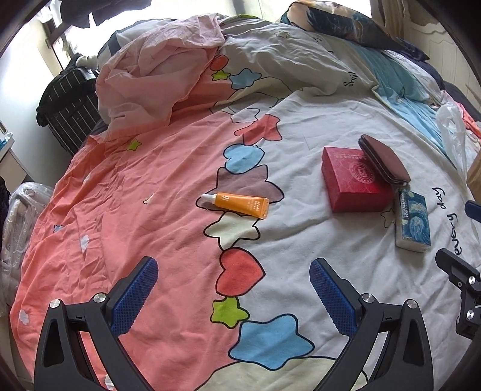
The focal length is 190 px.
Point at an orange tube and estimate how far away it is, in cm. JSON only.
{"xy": [237, 205], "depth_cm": 19.5}
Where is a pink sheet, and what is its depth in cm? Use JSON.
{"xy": [153, 71], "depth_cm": 28.7}
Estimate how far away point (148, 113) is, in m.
0.328
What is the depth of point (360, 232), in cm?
15.2
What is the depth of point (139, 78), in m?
0.271
